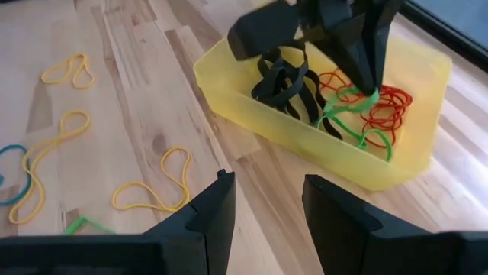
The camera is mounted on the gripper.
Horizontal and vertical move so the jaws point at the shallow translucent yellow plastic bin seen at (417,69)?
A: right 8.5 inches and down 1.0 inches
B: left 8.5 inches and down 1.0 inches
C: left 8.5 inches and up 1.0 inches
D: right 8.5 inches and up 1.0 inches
D

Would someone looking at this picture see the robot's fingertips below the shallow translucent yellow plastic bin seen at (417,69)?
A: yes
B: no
A

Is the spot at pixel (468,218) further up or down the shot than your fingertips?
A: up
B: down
B

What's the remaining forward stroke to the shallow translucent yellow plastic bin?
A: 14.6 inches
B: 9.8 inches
B

